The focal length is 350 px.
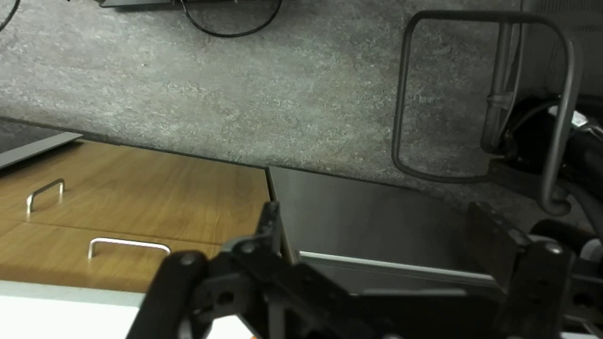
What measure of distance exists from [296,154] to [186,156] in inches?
15.13

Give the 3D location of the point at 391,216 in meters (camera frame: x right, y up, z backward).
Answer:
(0.229, -0.120, -0.892)

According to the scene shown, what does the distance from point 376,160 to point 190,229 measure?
85.4 cm

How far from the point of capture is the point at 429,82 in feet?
4.146

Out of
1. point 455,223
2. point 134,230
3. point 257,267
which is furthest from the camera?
point 455,223

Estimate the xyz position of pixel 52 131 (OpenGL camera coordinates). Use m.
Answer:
(-0.753, 0.118, -1.044)

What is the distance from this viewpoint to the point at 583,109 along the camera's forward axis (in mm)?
717

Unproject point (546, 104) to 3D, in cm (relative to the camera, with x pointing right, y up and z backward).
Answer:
(54.8, 14.8, -77.8)

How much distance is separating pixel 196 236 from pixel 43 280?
0.754 ft

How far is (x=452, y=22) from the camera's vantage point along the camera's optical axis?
1.214m

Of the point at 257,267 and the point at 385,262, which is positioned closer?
the point at 257,267

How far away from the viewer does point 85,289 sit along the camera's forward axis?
1.252 ft

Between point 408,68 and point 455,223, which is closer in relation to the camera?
point 455,223

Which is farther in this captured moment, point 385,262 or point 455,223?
point 455,223

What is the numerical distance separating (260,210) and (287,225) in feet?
0.380

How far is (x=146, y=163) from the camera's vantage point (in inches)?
38.08

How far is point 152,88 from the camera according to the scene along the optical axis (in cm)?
113.0

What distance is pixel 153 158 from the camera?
1.025m

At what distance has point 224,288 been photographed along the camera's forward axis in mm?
112

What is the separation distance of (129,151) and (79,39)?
0.379 m

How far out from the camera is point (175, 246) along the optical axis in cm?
56.2

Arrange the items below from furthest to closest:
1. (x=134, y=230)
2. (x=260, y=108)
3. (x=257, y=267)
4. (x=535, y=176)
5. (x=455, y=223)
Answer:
(x=260, y=108)
(x=455, y=223)
(x=535, y=176)
(x=134, y=230)
(x=257, y=267)

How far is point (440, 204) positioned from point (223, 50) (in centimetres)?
86.9
